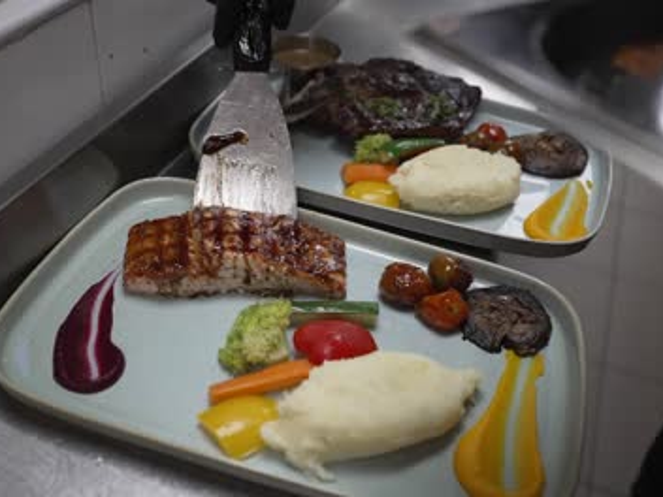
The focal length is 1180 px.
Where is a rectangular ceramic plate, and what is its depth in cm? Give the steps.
Position in the image: (452, 228)
Edge pixels: (193, 149), (603, 209)
Size in pixels = √((603 - 193)² + (209 - 149)²) = 414 px
Real size ≈ 28.1 cm
Distance from the camera = focal length · real size / size in pixels = 1180 · 28.1 / 414 = 80.1 cm
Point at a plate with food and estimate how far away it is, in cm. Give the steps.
Position in the image: (439, 160)
Edge pixels: (210, 108), (605, 206)
Size in pixels = √((605 - 210)² + (206 - 108)²) = 407 px
Real size ≈ 28.0 cm
Distance from the camera = focal length · real size / size in pixels = 1180 · 28.0 / 407 = 81.2 cm
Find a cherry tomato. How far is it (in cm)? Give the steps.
Position in the image: (332, 341)
Edge pixels: (292, 341), (375, 343)
Size in pixels = √((375 - 292)² + (343 - 341)²) = 83 px
Real size ≈ 4.7 cm
Distance from the camera = focal length · real size / size in pixels = 1180 · 4.7 / 83 = 66.8 cm
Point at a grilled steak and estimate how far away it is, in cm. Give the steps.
Position in the image: (232, 256)
Edge pixels: (127, 253), (343, 258)
Size in pixels = √((343 - 127)² + (258 - 253)²) = 216 px
Real size ≈ 12.9 cm
Distance from the camera = focal length · real size / size in pixels = 1180 · 12.9 / 216 = 70.5 cm
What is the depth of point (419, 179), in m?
0.769
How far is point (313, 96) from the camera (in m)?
0.857
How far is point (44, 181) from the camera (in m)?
0.721
